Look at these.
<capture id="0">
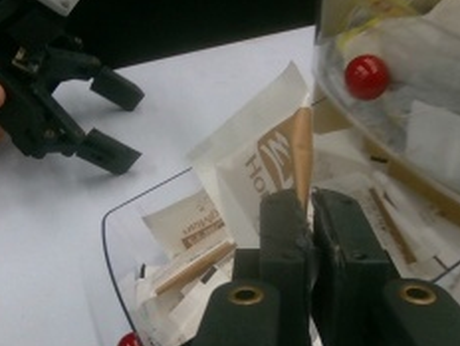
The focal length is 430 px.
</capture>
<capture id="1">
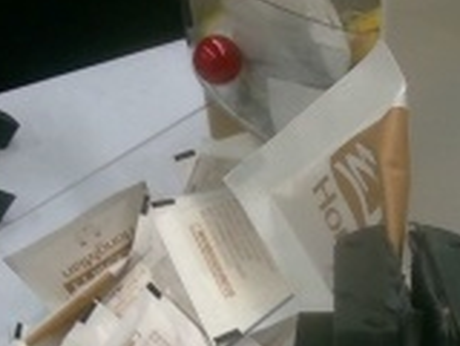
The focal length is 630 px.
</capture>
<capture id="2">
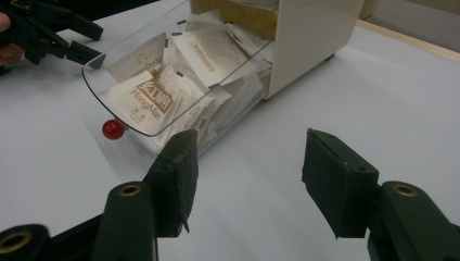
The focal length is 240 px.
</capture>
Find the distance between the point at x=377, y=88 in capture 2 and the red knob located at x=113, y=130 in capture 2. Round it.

Roughly 0.28 metres

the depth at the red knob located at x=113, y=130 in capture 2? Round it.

Roughly 0.19 metres

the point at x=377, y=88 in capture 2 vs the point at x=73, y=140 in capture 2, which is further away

The point at x=377, y=88 in capture 2

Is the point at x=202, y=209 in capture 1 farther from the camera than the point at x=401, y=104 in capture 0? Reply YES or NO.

YES

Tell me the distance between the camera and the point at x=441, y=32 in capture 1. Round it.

Roughly 0.19 metres

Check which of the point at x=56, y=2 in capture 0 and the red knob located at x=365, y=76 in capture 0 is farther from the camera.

The point at x=56, y=2 in capture 0

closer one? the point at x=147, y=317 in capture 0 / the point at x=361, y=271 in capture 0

The point at x=361, y=271 in capture 0

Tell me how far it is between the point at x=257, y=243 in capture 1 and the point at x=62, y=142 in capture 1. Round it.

Roughly 0.24 metres

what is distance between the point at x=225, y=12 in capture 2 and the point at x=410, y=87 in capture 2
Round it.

Roughly 0.23 metres

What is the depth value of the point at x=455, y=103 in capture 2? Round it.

Roughly 0.25 metres

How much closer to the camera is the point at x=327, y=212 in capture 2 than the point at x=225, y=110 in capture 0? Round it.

0.30 metres

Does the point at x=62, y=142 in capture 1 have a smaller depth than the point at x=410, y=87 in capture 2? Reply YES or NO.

NO

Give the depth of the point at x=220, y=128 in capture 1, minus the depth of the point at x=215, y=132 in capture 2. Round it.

0.11 metres

